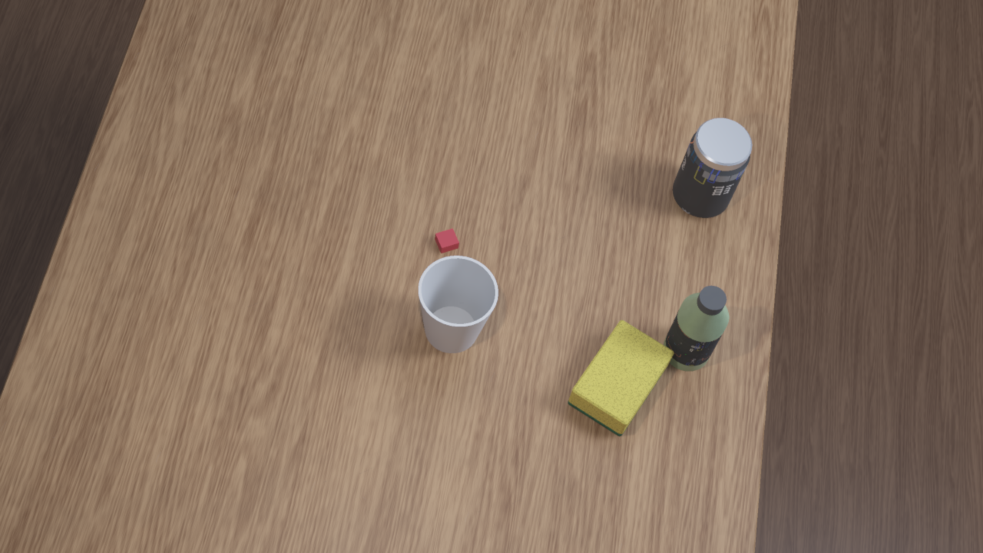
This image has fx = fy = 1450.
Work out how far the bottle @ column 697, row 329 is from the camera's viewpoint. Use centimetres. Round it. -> 159 cm
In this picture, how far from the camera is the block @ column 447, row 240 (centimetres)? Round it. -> 171 cm
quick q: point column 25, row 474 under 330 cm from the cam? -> Yes
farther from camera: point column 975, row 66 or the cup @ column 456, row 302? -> Point column 975, row 66
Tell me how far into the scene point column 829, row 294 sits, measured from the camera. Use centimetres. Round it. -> 283 cm
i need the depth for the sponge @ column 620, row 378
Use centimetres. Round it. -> 162 cm
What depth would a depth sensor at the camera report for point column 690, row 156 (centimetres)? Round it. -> 170 cm
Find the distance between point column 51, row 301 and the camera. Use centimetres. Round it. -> 163 cm
